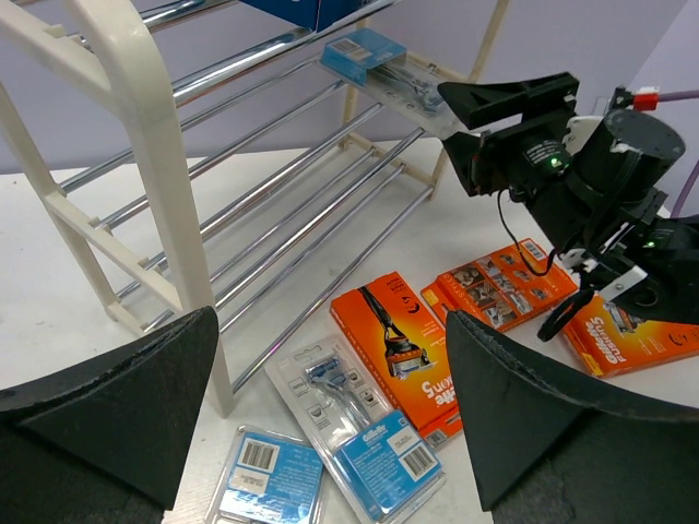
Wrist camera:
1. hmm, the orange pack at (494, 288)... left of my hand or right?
right
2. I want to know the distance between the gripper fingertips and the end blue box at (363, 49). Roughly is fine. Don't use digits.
eighteen inches
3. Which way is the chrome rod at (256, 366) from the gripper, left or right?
left
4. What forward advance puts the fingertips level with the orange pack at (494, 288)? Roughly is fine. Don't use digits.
ten inches
